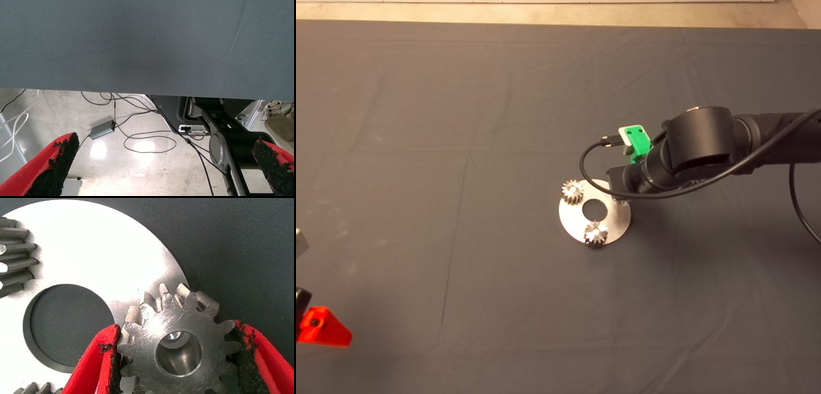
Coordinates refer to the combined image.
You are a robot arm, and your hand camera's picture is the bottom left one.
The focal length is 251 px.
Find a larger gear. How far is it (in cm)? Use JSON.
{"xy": [146, 334], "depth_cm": 8.1}
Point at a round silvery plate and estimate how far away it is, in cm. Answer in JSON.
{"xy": [106, 256], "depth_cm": 13.2}
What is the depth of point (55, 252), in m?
0.13
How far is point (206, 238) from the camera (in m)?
0.14
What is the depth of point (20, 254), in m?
0.12
